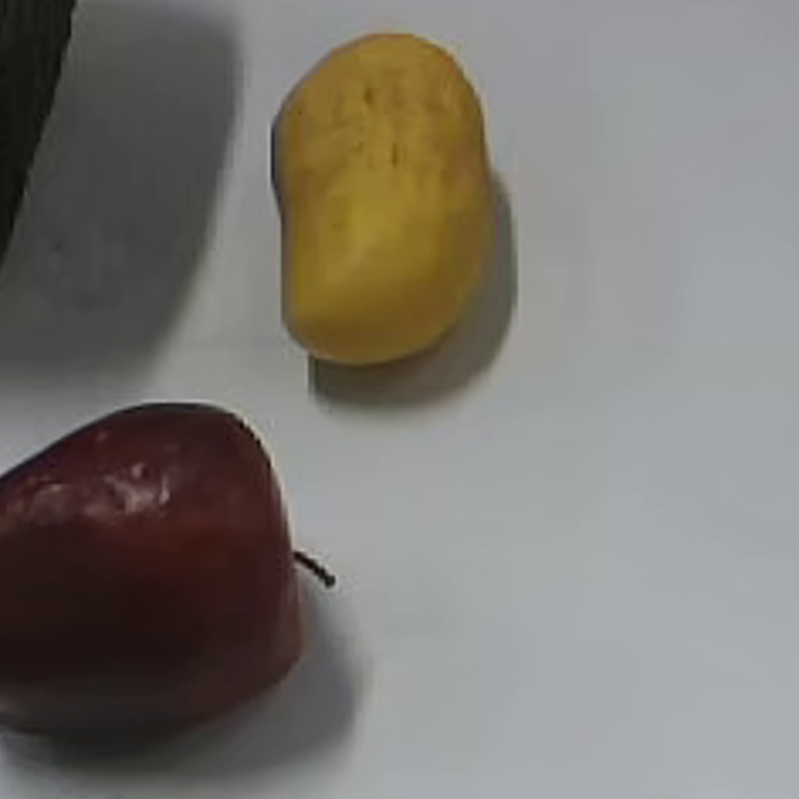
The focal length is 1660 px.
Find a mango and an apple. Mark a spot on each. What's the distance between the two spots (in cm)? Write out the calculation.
Mango: at (380, 194), depth ≈ 44.5 cm
Apple: at (120, 570), depth ≈ 34.8 cm
Gap across the image ≈ 11.0 cm
Depth gap = 44.5 - 34.8 = 9.7 cm
Straight-line distance = √(gap across the image² + depth gap²) = √(11.0² + 9.7²) = 14.7 cm
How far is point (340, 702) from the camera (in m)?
0.403
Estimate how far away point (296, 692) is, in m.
0.404
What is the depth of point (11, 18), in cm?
39.7
